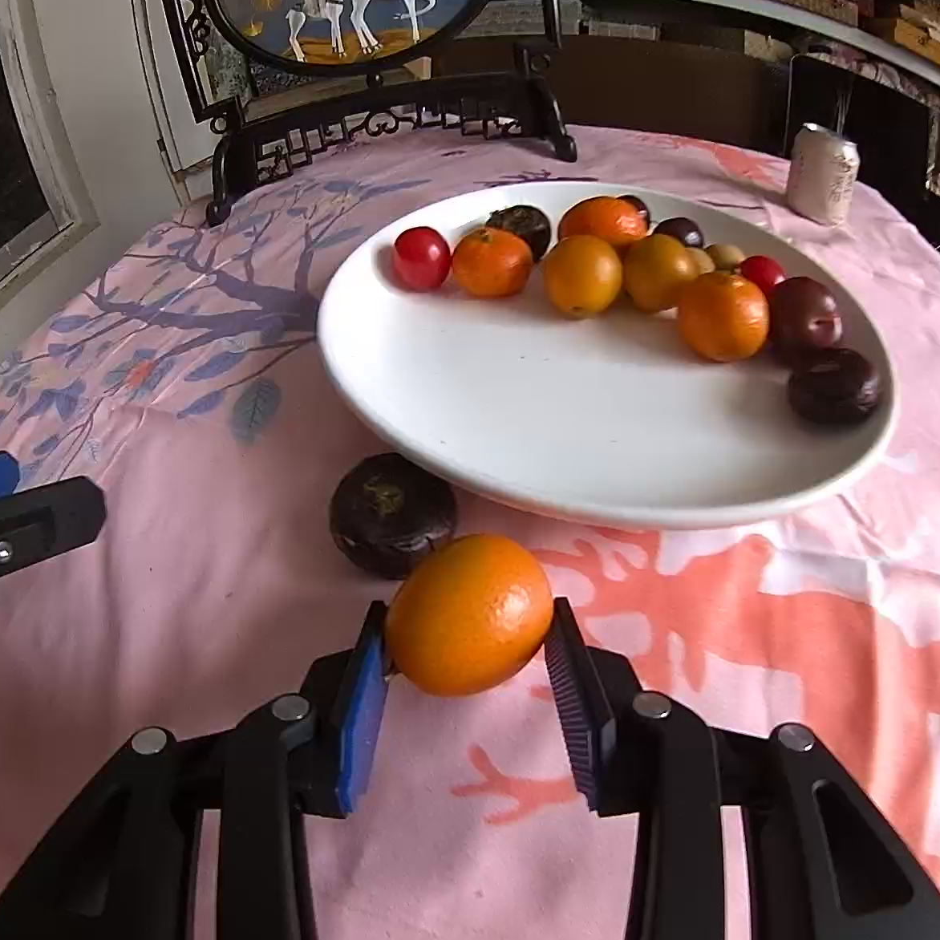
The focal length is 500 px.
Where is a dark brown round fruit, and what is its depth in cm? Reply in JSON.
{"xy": [838, 386], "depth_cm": 14.3}
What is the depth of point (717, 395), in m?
0.179
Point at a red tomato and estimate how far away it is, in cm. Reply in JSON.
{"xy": [423, 257], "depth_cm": 21.8}
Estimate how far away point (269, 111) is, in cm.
102.9
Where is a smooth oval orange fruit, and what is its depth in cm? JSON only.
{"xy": [468, 618], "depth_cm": 10.0}
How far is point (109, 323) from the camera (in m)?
0.307
